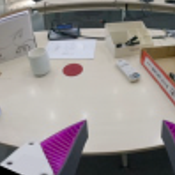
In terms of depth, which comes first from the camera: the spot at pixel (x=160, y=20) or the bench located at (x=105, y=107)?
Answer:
The bench located at (x=105, y=107)
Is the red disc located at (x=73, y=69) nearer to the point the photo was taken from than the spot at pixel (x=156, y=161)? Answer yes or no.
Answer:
Yes
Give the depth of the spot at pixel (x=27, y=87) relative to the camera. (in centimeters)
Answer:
61.5 centimeters
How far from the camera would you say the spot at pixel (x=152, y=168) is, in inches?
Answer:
44.4 inches
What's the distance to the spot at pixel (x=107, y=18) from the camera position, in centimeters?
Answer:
218.9 centimeters
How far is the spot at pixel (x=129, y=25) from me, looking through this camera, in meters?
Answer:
0.789 meters
